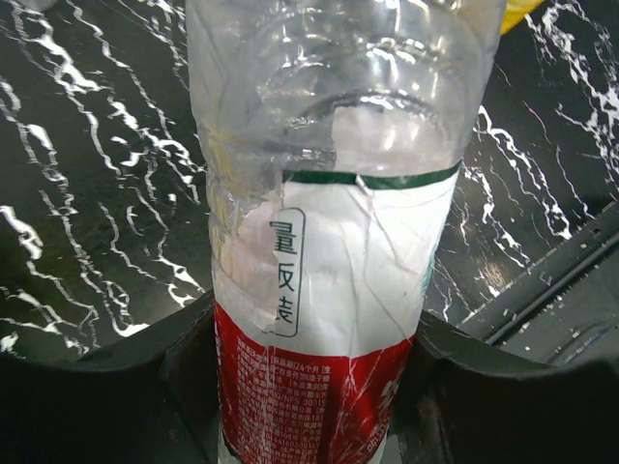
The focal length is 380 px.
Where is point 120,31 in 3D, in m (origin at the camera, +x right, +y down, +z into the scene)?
(-0.171, -0.184, 0.335)

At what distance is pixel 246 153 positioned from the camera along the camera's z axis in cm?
6.8

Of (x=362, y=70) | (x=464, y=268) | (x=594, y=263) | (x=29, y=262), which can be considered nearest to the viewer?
(x=362, y=70)

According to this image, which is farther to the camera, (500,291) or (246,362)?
(500,291)

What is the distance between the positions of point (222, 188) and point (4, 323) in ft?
1.144

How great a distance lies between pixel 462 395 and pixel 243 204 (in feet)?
0.167

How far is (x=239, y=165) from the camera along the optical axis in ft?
0.226

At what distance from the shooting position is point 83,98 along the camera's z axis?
1.078 feet

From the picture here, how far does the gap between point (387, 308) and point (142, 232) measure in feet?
1.003

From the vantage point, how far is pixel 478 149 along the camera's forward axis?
1.272 ft

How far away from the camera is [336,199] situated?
0.065m

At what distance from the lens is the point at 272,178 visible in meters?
0.066

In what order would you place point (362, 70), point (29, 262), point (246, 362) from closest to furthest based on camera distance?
point (362, 70)
point (246, 362)
point (29, 262)

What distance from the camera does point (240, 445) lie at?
9.3 cm

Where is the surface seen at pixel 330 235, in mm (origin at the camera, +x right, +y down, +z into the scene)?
(3, 0, 66)

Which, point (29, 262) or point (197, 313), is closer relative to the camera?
point (197, 313)

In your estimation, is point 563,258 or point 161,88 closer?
point 161,88

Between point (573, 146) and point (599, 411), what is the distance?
46.5 cm

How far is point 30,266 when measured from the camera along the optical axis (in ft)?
1.040

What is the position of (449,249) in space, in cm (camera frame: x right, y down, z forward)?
(13.9, 1.4, 37.9)

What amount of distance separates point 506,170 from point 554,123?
3.17 inches

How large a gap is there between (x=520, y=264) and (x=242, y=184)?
39.9 cm

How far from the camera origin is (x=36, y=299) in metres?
0.317
